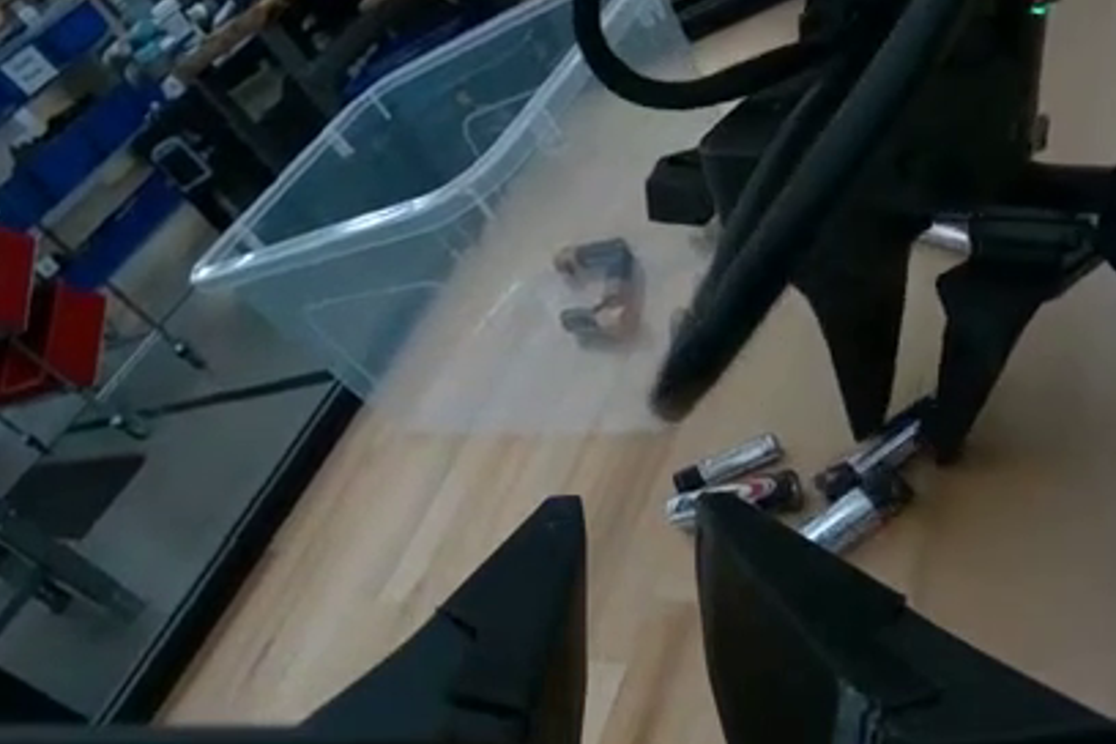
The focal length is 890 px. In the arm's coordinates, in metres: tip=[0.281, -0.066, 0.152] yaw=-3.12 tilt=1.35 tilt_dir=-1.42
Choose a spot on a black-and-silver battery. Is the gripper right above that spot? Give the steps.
Black-and-silver battery: at (756, 452)
Where the gripper would land: below the image
Gap right in the image ≈ -0.008 m
Gap up in the image ≈ 0.185 m
Image right, in the arm's axes = (cos(yaw), sin(yaw)) = (cos(-3.12), sin(-3.12)) = (-1.000, -0.022)
Image up, in the arm's axes = (-sin(yaw), cos(yaw)) = (0.022, -1.000)
Move = gap right × image right + gap up × image up = -0.008 × (-1.000, -0.022) + 0.185 × (0.022, -1.000) = (0.012, -0.185) m
Goal = tip + move = (0.281, -0.066) + (0.012, -0.185) = (0.293, -0.251) m
Length of the move = √(0.012² + (-0.185)²) = 0.185 m
Lined up (within 0.02 m)? 0.185 ≥ 0.02, so no
